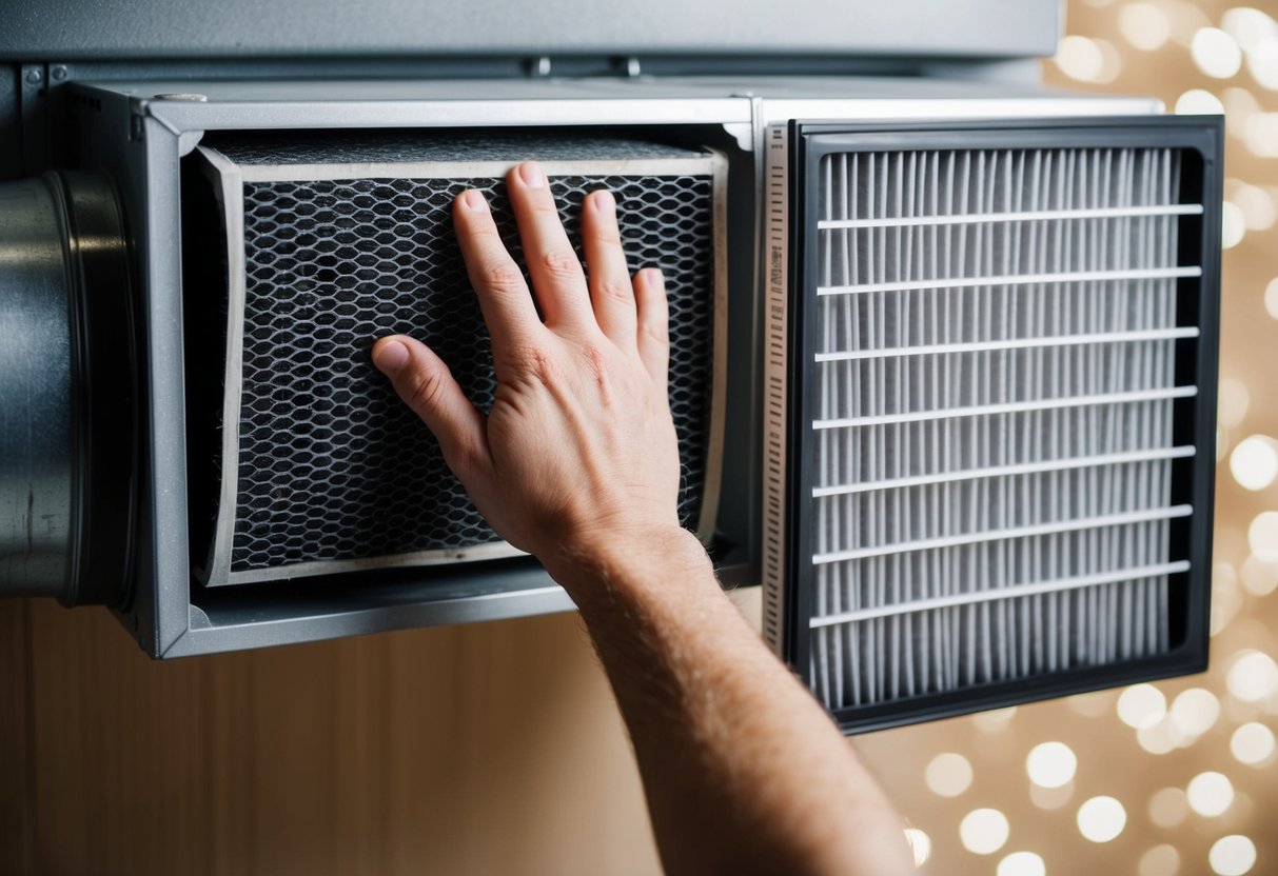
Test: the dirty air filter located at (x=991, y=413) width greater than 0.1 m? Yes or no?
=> Yes.
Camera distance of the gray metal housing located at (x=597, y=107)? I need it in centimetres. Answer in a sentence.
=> The z-distance from the camera to the gray metal housing located at (x=597, y=107) is 101 cm.
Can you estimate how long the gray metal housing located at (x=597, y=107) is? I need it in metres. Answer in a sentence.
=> Measured along its longest side, the gray metal housing located at (x=597, y=107) is about 0.49 m.
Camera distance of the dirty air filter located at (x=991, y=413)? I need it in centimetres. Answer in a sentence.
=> Measured from the camera, the dirty air filter located at (x=991, y=413) is 107 cm away.
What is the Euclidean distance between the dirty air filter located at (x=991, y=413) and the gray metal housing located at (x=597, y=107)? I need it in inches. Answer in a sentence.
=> The distance separating the dirty air filter located at (x=991, y=413) and the gray metal housing located at (x=597, y=107) is roughly 10 in.
